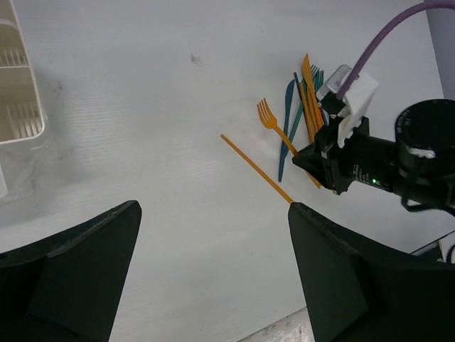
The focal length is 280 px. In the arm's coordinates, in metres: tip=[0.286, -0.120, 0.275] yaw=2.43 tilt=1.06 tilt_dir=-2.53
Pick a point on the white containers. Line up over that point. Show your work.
White containers: at (18, 93)
Spot straight below the gripper: (145, 208)
Error right in the image ~ -0.149 m
Error up in the image ~ 0.122 m
Image right, in the arm's axes = (cos(yaw), sin(yaw)) = (cos(2.43), sin(2.43)) = (-0.757, 0.653)
Image up, in the arm's axes = (-sin(yaw), cos(yaw)) = (-0.653, -0.757)
Move = error right * image right + error up * image up = -0.149 * (-0.757, 0.653) + 0.122 * (-0.653, -0.757) = (0.033, -0.190) m
New position = tip + move = (0.286, -0.120) + (0.033, -0.190) = (0.319, -0.310) m
Length of the move = sqrt(0.033**2 + (-0.190)**2) = 0.193 m
Lined up before the move (within 0.02 m)? 0.193 >= 0.02, so no
